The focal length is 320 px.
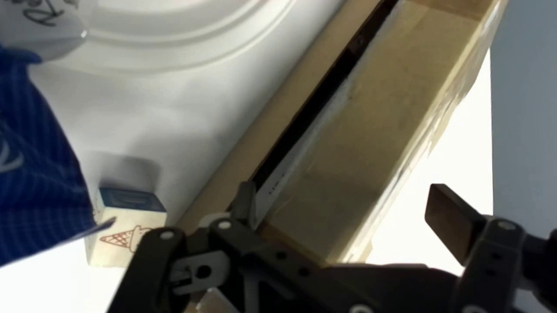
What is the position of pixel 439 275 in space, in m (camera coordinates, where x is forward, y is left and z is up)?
(0.093, -0.046, -0.034)

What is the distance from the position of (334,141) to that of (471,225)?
0.07 metres

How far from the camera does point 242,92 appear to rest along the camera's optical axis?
206 millimetres

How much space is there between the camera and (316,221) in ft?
0.48

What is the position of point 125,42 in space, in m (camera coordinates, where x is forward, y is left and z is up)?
(0.151, 0.073, 0.055)

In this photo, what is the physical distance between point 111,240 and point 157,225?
0.02 meters

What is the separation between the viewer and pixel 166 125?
0.600 ft

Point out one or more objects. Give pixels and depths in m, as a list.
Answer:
- part-open box (366, 117): 0.154 m

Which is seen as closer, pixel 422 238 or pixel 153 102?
pixel 153 102

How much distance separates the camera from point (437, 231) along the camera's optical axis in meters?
0.15

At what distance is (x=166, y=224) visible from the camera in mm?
199

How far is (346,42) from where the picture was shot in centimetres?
20.5

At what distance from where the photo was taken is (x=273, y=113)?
0.21 m

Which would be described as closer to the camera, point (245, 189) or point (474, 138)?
point (245, 189)

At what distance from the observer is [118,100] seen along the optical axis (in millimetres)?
166

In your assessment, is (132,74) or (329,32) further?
(329,32)

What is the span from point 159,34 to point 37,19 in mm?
58

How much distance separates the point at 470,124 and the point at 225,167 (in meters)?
0.33
